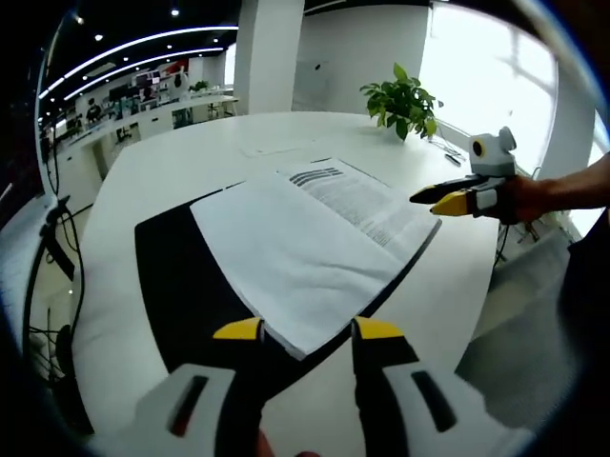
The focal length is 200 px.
In this picture, how far from the camera is the potted plant at (401, 94)? (Unit: millimetres) No need to be exact. Return JSON. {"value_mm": 704}
Let me know the depth of the surface at (339, 167). (Unit: millimetres) No need to be exact. Return JSON. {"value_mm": 459}
How far apart are the potted plant at (401, 94) and the surface at (270, 68) in real space, point to point? (Unit: millimetres) No need to be exact. Return JSON. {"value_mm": 2310}
Estimate the camera's range to the surface at (270, 68). (Unit: millimetres) No need to be exact. Return JSON. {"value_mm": 2077}
The surface at (401, 104) and the surface at (342, 75): distance? (Unit: millimetres) No need to be exact. Return JSON. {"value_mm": 2376}
What's the spatial distance between the surface at (256, 80) and the surface at (339, 167)? (Unit: millimetres) No need to be exact. Return JSON. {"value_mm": 2604}
